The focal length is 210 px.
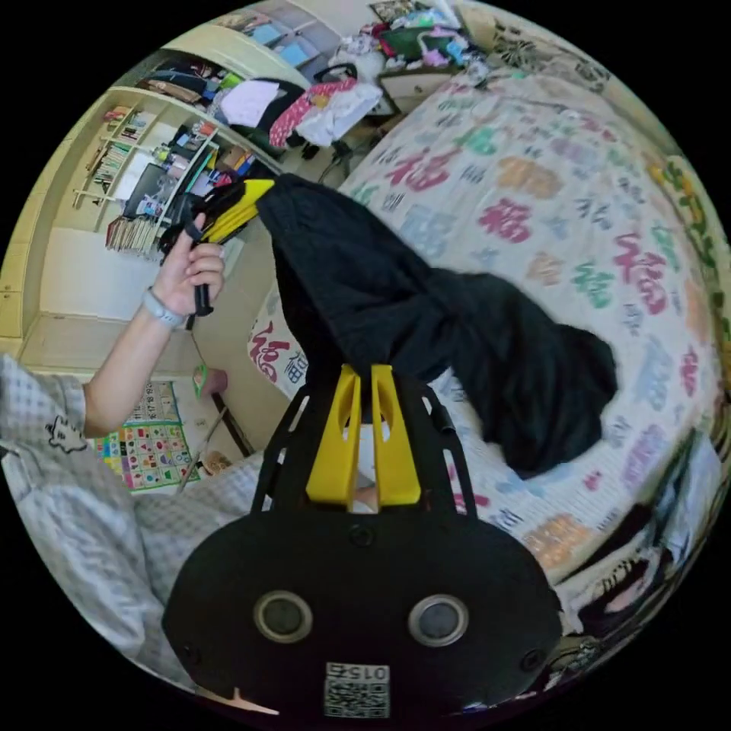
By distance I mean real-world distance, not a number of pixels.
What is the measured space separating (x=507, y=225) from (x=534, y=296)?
0.503 feet

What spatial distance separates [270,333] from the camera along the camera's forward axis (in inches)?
21.94

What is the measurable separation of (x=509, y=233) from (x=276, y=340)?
594mm

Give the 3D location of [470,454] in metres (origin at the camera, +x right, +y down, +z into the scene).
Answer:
(0.176, 0.143, 0.323)

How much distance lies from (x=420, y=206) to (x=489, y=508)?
0.62 meters

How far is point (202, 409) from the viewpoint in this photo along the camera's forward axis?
1262mm

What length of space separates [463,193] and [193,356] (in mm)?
2300

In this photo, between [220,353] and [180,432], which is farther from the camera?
[220,353]

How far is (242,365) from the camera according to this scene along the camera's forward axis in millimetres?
1366

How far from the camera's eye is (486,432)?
1.007 ft

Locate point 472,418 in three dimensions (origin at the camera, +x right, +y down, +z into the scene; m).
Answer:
(0.173, 0.078, 0.323)

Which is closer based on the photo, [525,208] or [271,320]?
[525,208]

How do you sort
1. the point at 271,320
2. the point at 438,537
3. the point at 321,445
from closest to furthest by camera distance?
the point at 438,537
the point at 321,445
the point at 271,320

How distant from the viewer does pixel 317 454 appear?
7.0 centimetres

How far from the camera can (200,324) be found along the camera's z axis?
1.78 meters

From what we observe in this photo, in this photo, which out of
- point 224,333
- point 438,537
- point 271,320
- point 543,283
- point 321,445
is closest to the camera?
point 438,537

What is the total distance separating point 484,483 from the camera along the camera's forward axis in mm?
307

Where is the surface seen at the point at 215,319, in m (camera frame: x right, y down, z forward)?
(-1.363, -0.461, 1.608)

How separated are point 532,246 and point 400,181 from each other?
13.74 inches

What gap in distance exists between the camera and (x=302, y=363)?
1.627 feet

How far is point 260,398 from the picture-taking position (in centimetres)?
125.3

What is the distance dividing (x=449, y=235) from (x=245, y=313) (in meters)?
1.49

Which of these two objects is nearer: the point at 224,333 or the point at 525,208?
the point at 525,208
